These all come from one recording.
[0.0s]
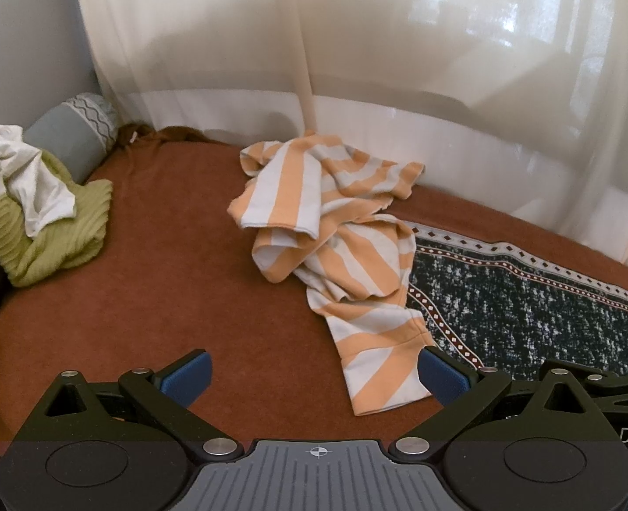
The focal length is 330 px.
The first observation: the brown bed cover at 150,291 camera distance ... 33.2 cm
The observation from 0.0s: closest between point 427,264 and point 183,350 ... point 183,350
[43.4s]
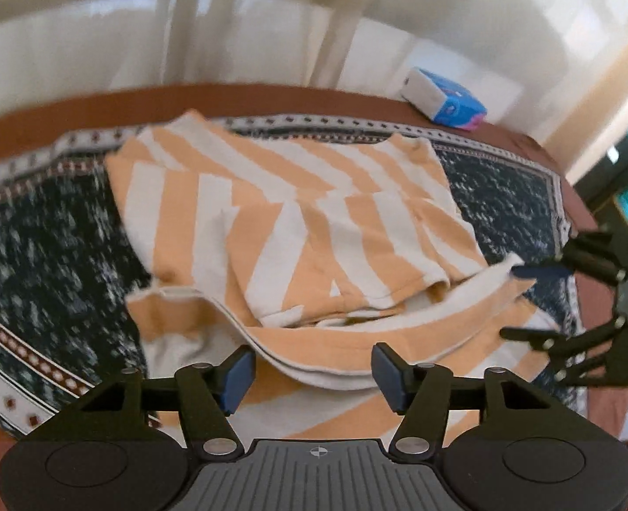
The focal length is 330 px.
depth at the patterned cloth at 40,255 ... 17.0 cm
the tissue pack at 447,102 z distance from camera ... 43.5 cm
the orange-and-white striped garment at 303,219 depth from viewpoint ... 23.6 cm
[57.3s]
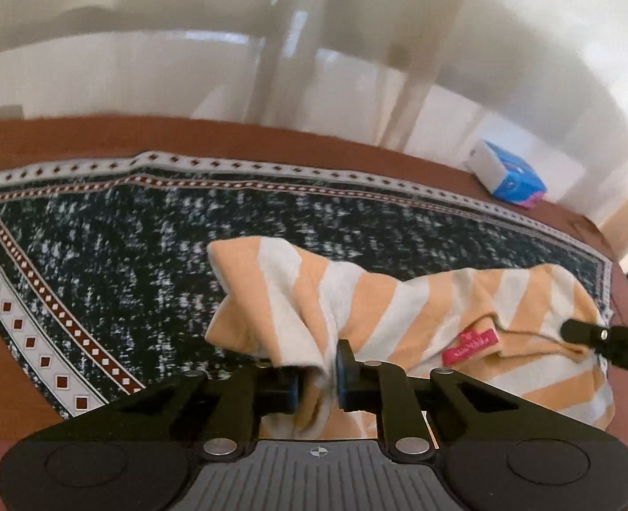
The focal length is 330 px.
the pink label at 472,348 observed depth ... 19.9 cm
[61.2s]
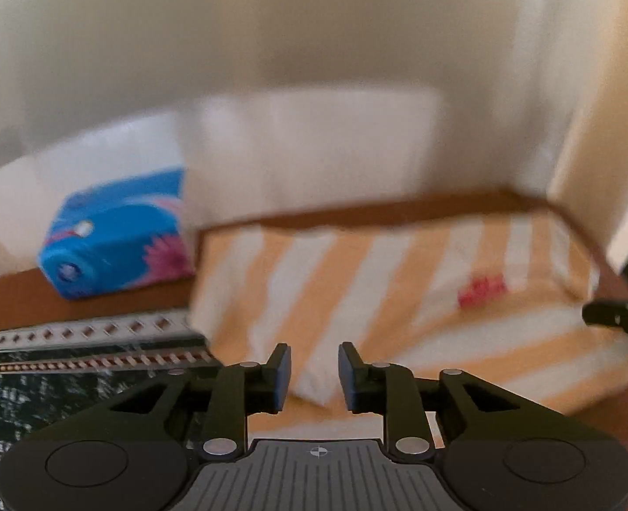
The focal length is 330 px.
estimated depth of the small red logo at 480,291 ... 21.2 cm
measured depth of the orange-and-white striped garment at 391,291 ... 21.4 cm
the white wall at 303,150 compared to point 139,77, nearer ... point 139,77
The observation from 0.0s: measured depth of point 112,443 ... 5.1 cm
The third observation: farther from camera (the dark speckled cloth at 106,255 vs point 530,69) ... point 530,69
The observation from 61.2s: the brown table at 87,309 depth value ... 23.3 cm
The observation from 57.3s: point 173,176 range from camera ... 32.1 cm
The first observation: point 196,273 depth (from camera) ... 35.3 cm
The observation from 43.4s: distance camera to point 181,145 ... 26.3 cm
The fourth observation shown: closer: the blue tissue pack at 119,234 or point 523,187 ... the blue tissue pack at 119,234
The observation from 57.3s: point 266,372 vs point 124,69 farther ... point 124,69
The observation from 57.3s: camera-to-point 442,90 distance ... 41.5 cm
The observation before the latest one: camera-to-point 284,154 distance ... 40.3 cm
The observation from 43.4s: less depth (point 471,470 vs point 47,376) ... point 471,470
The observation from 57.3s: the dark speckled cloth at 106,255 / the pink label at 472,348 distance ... 29.8 cm
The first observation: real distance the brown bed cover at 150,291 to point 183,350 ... 9.1 cm
